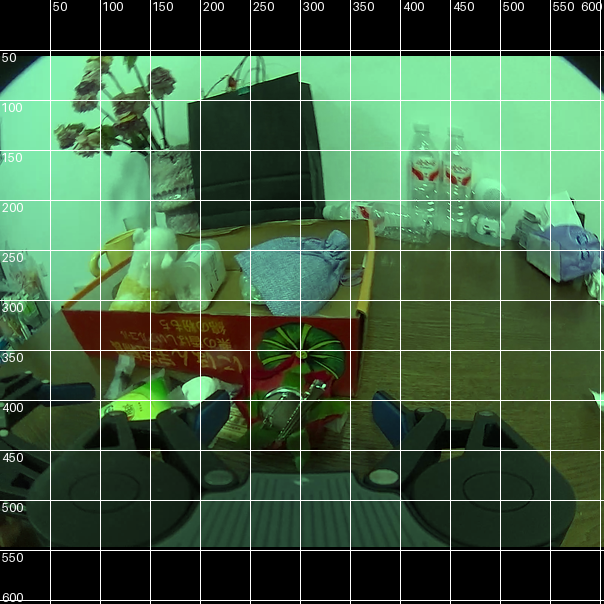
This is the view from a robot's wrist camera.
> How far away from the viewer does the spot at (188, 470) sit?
around 58mm
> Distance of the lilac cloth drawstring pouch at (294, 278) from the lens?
around 277mm
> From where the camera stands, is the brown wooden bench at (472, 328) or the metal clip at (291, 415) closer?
the metal clip
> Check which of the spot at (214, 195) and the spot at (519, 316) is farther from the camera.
the spot at (214, 195)
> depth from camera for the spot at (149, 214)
around 567mm
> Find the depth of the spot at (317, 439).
around 163mm
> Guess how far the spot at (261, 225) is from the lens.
around 366mm
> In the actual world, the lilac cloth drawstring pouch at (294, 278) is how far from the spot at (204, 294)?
around 115mm
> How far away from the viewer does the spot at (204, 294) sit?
around 315mm
